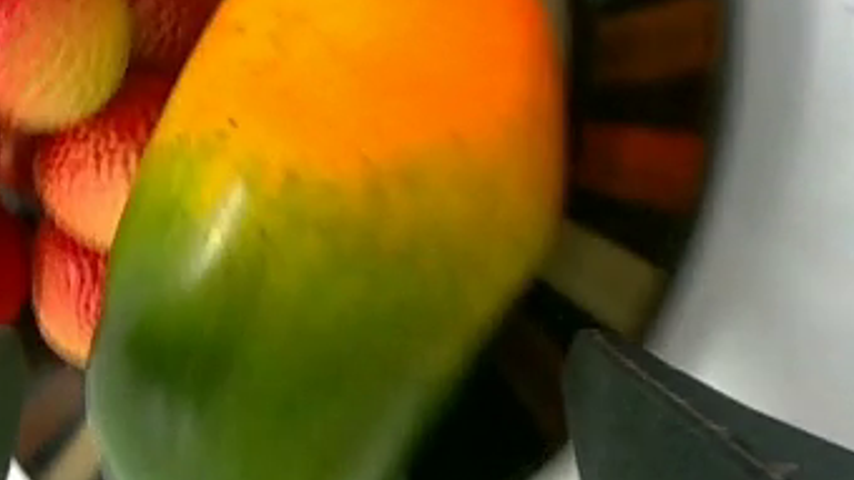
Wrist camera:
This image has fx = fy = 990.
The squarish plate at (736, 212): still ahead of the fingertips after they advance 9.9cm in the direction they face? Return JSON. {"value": null}
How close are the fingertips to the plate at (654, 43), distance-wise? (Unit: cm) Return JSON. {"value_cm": 7.7}
